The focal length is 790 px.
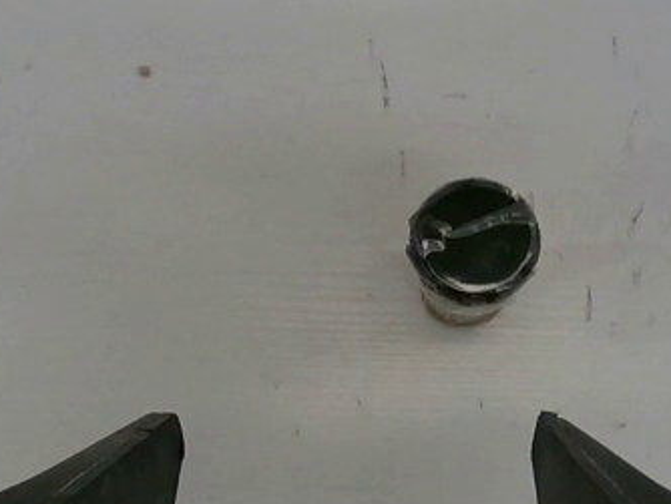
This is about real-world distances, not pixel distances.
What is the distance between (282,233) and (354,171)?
4.3 centimetres

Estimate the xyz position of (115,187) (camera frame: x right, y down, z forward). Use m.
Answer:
(-0.101, -0.029, 0.375)

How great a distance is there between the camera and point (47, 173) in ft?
1.246

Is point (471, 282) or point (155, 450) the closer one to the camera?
point (155, 450)

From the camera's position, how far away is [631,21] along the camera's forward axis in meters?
0.363

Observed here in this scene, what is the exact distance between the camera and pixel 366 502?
13.23 inches

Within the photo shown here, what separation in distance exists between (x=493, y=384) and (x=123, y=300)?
0.171 m

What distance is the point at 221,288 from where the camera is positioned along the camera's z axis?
0.361 meters

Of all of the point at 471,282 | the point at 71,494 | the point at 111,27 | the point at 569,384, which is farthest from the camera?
the point at 111,27

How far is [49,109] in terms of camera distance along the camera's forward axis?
38.5 cm

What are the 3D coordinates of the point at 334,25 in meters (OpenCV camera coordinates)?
(0.000, -0.104, 0.378)

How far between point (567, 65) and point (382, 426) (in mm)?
184

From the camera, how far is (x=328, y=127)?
0.369m

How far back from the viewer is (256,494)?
0.342 m

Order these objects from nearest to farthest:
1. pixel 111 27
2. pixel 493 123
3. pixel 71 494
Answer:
pixel 71 494 < pixel 493 123 < pixel 111 27

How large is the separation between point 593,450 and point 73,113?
325mm

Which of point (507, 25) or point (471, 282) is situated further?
point (507, 25)

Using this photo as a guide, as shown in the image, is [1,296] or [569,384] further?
[1,296]

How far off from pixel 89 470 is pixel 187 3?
0.316 metres

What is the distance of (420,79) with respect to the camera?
36.9 centimetres

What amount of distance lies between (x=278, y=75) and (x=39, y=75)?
0.372ft

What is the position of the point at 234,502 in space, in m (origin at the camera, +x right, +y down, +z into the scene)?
(-0.045, 0.111, 0.342)

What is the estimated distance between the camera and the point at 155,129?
1.240 feet
